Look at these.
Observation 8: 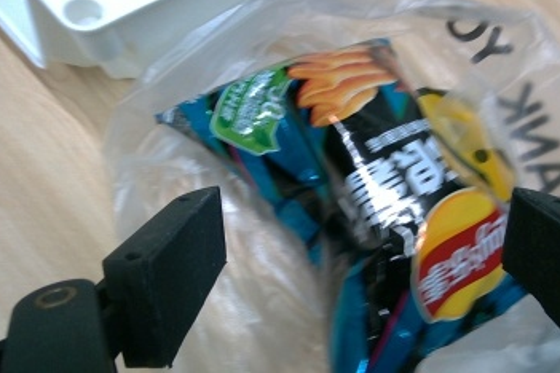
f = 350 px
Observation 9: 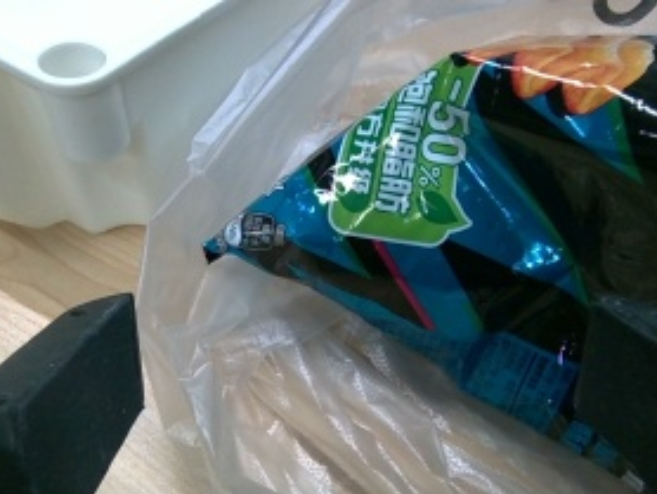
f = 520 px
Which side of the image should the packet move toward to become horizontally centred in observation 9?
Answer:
left
